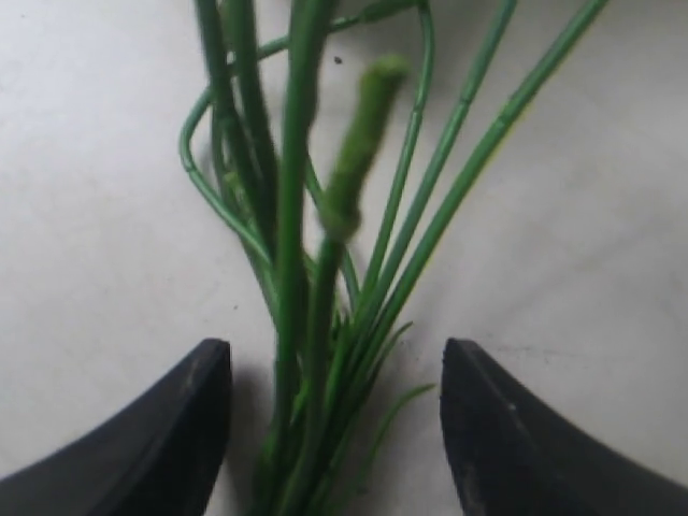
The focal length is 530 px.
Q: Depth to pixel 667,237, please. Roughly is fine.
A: I'd say 6 inches.
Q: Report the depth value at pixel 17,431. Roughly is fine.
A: I'd estimate 5 inches.
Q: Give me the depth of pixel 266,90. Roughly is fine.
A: That's 6 inches.
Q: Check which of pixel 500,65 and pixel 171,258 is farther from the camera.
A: Pixel 500,65 is further.
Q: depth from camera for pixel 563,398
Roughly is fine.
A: I'd estimate 6 inches.
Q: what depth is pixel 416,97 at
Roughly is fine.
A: About 6 inches.
